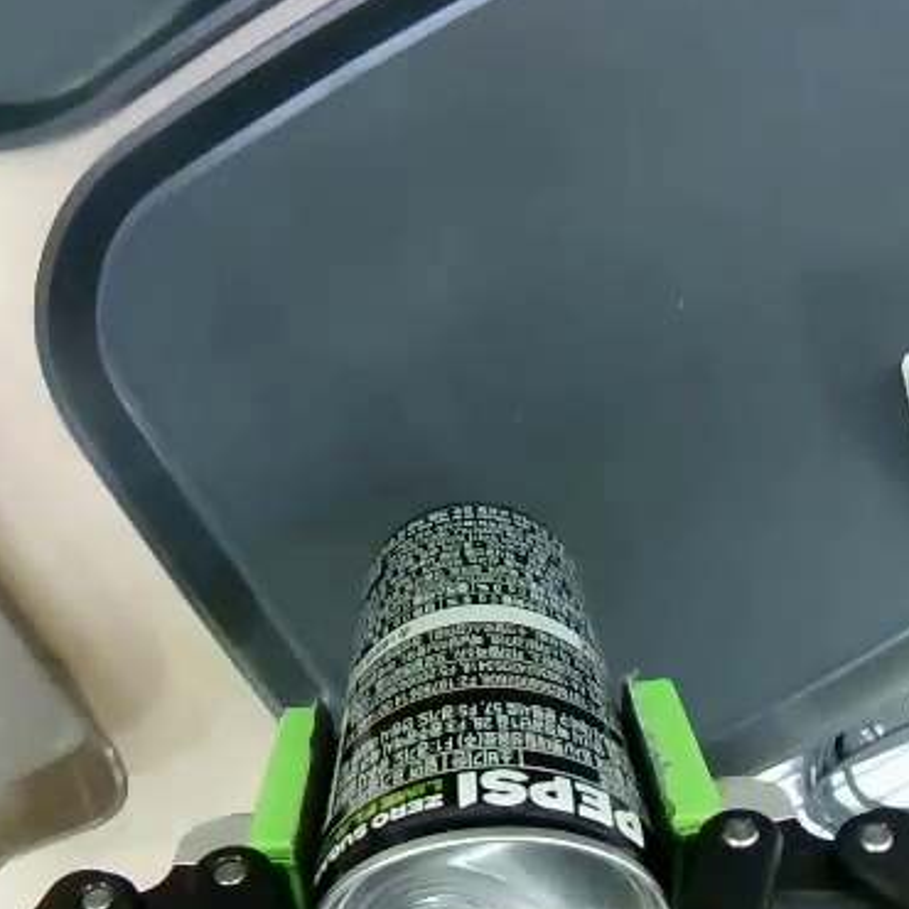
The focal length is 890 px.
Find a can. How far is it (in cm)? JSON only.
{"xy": [492, 902], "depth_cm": 10.2}
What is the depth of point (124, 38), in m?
0.21
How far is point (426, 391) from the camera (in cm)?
24.6
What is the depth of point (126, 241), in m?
0.23
